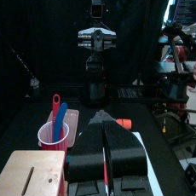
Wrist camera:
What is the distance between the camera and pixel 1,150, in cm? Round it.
Close to 48 cm.
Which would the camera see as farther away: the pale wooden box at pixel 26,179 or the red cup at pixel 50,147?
It would be the red cup.
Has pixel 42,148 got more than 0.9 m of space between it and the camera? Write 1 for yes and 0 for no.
0
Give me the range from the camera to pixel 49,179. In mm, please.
294 mm from the camera.
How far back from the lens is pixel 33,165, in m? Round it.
Estimated at 0.32 m.
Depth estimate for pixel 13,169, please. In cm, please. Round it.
Pixel 13,169 sits about 31 cm away.
